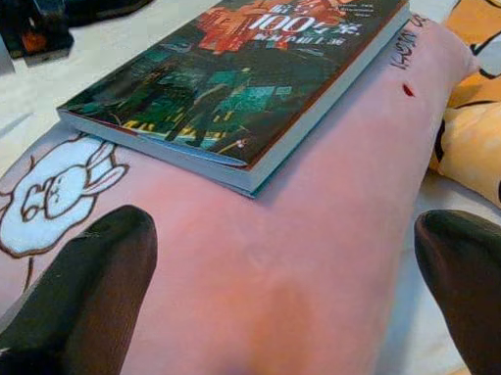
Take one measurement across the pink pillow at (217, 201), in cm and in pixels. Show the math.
Physical span: about 22.1 cm
Endpoints: (32, 146), (398, 256)
Span in the image = sqrt((398 - 32)^2 + (256 - 146)^2) = 382 px
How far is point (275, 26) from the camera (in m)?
0.263
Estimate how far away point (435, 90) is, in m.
0.271
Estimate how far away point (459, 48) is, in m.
0.328
